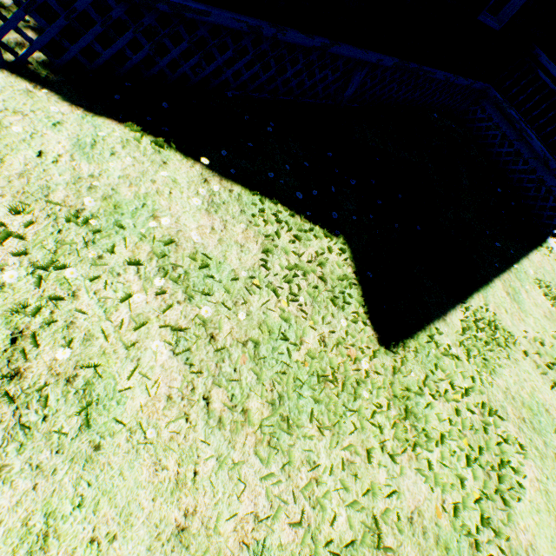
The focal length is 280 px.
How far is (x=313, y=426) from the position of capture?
239 centimetres

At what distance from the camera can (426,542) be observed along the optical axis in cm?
239

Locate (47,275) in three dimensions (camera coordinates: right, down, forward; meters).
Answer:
(-1.68, -0.02, 2.02)

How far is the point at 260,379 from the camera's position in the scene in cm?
234

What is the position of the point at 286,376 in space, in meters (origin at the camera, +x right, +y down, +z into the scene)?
(0.07, 0.88, 2.47)

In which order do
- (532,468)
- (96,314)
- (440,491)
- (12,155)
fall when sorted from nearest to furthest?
(96,314) < (12,155) < (440,491) < (532,468)

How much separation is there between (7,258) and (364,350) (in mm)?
3170

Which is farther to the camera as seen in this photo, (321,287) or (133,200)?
(321,287)

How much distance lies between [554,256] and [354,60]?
6912mm

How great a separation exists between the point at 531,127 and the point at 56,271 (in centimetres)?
1107

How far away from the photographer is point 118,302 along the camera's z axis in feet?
7.03

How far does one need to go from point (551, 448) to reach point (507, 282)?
9.75 feet

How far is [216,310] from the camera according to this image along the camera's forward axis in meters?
2.45

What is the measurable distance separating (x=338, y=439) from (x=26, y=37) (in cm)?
475

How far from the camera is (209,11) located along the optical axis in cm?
298

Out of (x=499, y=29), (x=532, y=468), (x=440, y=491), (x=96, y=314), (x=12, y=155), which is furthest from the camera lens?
(x=499, y=29)

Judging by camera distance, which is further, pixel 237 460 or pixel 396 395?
pixel 396 395

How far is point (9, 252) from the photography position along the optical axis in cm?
193

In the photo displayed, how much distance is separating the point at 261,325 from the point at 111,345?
1189 millimetres

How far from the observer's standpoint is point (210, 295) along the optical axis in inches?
97.1

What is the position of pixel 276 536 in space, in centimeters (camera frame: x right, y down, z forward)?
(-1, 183, 196)

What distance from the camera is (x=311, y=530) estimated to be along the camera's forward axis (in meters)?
2.07

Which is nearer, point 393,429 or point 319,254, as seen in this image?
point 393,429
